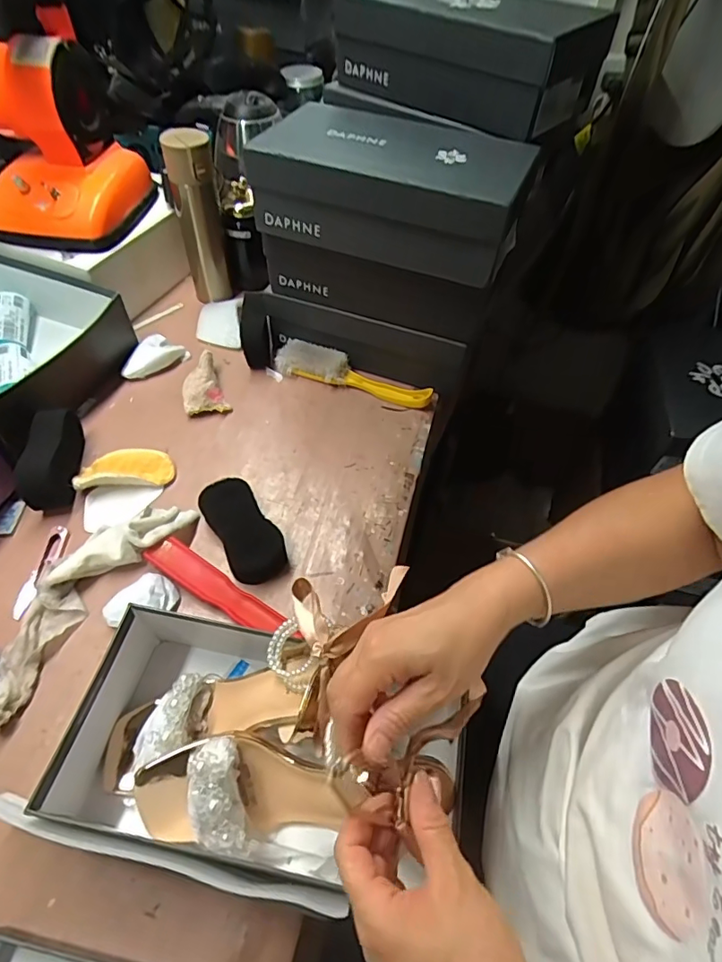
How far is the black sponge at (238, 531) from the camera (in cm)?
57.3
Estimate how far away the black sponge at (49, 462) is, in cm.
60.0
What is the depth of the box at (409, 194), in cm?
59.6
